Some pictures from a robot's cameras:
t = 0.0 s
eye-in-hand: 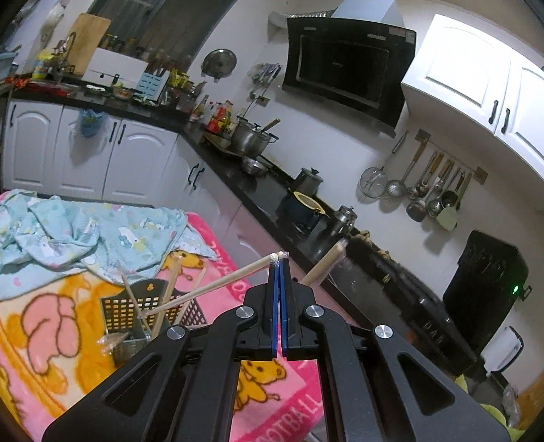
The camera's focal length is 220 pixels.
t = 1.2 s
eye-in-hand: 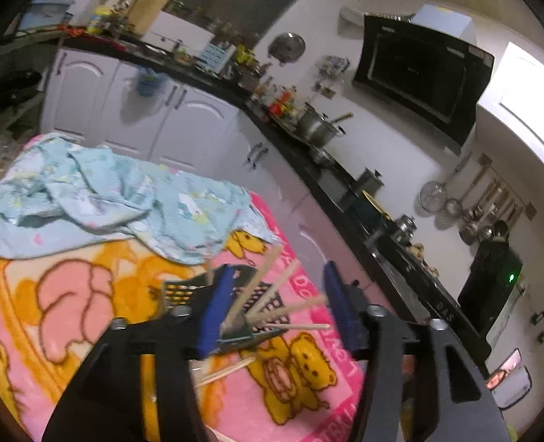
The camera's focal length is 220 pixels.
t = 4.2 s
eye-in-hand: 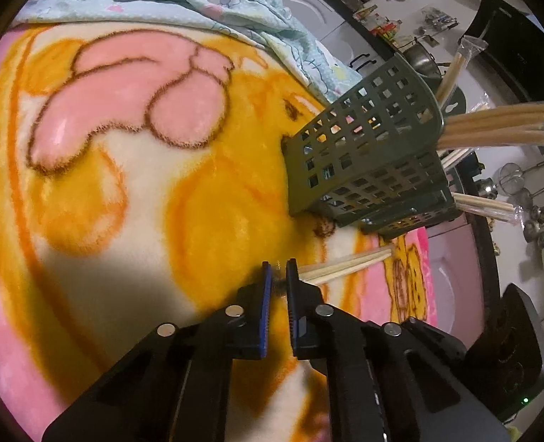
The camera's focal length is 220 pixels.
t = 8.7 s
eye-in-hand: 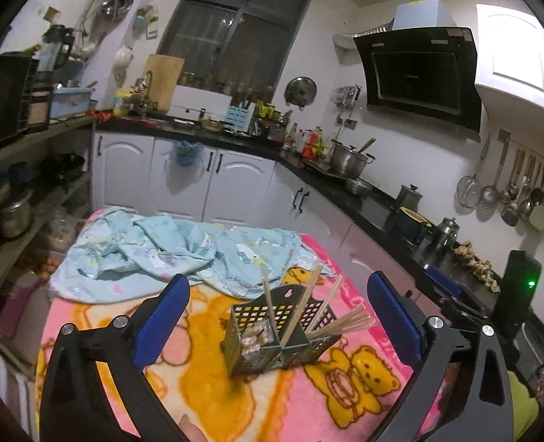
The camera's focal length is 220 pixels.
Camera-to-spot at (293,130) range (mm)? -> Approx. 1837mm.
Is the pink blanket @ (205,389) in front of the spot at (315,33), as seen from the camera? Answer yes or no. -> Yes.
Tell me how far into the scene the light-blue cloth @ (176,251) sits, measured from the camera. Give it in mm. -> Approx. 465mm.
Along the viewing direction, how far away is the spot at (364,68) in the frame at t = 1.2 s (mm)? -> Approx. 1107mm.
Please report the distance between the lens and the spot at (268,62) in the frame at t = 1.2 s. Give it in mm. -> Approx. 1507mm.
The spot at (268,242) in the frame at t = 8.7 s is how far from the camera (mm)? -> Approx. 706mm.
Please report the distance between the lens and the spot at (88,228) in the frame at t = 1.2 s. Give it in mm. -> Approx. 280mm.
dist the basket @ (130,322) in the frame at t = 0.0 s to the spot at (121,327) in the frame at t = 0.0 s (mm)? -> Approx. 24mm.
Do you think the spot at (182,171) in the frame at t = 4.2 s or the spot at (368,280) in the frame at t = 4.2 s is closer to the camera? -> The spot at (182,171) in the frame at t = 4.2 s.
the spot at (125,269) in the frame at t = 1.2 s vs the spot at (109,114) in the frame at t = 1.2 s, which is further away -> The spot at (109,114) in the frame at t = 1.2 s.
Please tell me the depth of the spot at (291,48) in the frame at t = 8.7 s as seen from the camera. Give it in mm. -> Approx. 1543mm.
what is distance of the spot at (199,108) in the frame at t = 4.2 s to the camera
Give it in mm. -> Approx. 133mm.
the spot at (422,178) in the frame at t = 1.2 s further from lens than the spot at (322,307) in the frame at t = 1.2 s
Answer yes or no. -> Yes.
